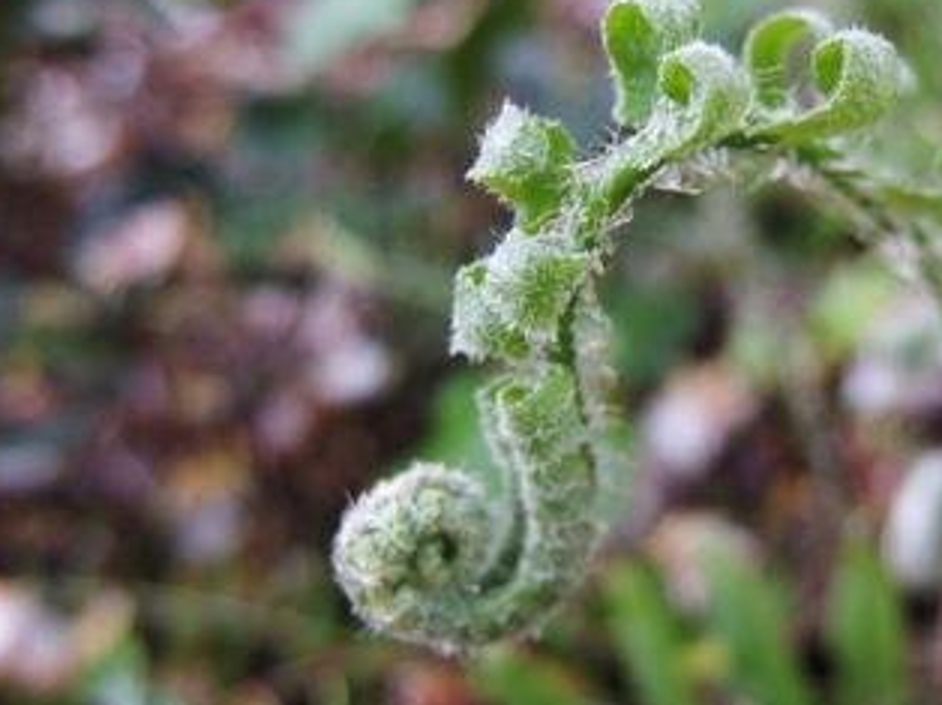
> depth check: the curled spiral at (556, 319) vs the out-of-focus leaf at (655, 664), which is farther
the out-of-focus leaf
